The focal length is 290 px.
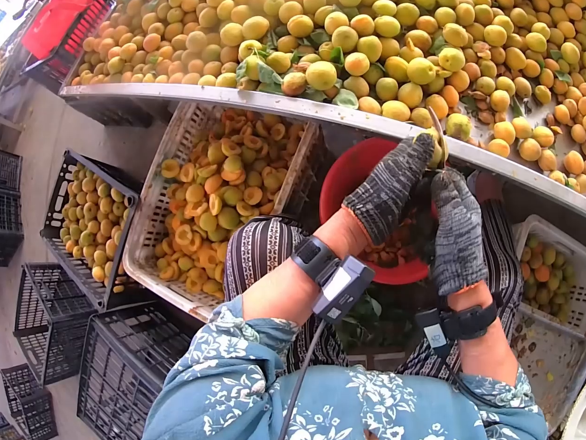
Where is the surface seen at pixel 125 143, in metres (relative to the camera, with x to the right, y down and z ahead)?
(-0.667, -0.298, 0.964)

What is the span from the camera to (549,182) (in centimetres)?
29.9

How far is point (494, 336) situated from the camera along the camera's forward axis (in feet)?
0.79

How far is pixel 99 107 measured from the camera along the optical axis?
2.738ft

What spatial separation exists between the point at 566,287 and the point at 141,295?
1.35 m

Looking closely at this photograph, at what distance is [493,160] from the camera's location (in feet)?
1.07

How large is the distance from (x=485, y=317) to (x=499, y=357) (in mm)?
57

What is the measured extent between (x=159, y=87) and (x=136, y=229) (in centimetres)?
35.5

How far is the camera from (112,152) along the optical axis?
98.3cm

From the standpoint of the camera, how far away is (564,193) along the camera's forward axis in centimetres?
29.1

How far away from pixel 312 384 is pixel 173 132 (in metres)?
0.64

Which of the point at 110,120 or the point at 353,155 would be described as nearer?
the point at 353,155

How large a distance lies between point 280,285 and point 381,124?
24.8 cm

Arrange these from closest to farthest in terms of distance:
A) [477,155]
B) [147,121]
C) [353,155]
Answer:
[477,155], [353,155], [147,121]

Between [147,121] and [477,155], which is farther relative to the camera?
[147,121]

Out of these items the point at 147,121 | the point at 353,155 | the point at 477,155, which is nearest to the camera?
the point at 477,155

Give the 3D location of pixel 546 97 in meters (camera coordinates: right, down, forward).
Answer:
(0.463, -0.237, 0.341)

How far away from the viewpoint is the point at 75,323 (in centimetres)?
83.0

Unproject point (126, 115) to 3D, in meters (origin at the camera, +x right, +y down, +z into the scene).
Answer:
(-0.642, -0.390, 0.905)

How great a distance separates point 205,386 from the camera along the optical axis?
219mm

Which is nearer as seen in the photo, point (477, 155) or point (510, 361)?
point (510, 361)

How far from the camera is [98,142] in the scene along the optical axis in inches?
39.84

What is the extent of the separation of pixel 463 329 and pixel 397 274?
1.097 feet
